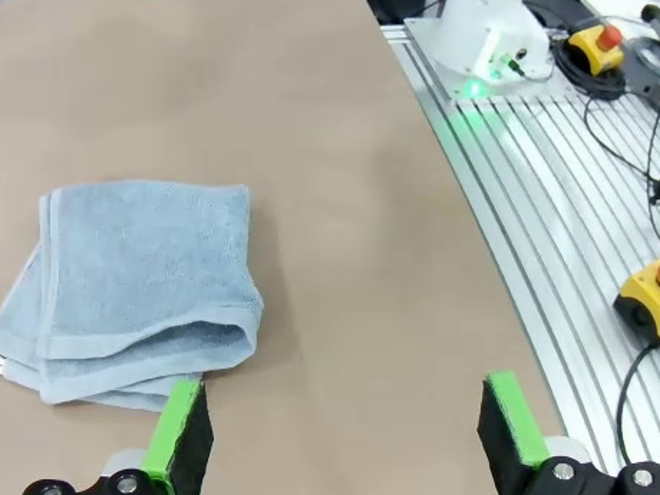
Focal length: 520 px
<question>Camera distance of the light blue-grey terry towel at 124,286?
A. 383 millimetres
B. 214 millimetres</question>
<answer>A</answer>
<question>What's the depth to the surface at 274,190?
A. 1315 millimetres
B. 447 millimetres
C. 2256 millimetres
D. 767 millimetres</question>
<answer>B</answer>
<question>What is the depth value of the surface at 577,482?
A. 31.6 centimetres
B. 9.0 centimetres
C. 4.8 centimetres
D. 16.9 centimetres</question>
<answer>B</answer>
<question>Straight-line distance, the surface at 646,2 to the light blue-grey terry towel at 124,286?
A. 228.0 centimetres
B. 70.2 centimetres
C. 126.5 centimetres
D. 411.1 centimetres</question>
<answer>C</answer>
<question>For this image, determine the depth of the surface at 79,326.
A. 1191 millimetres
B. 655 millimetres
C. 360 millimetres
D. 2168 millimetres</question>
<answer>C</answer>
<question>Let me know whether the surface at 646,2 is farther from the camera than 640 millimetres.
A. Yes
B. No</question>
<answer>A</answer>
